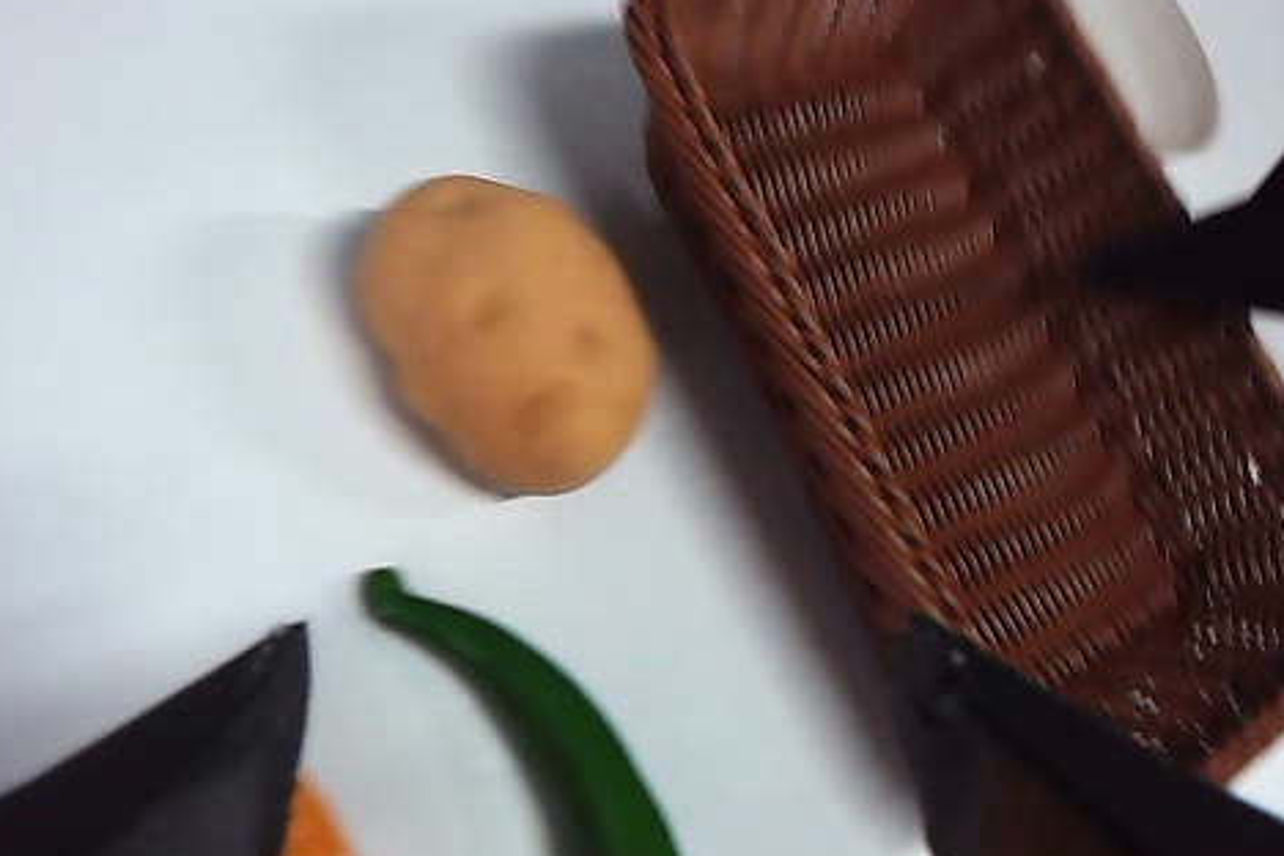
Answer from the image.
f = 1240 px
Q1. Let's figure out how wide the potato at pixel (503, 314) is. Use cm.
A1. Approx. 9 cm

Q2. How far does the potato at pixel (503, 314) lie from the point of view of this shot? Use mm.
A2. Approx. 308 mm

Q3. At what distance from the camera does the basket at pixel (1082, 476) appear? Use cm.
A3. Approx. 45 cm

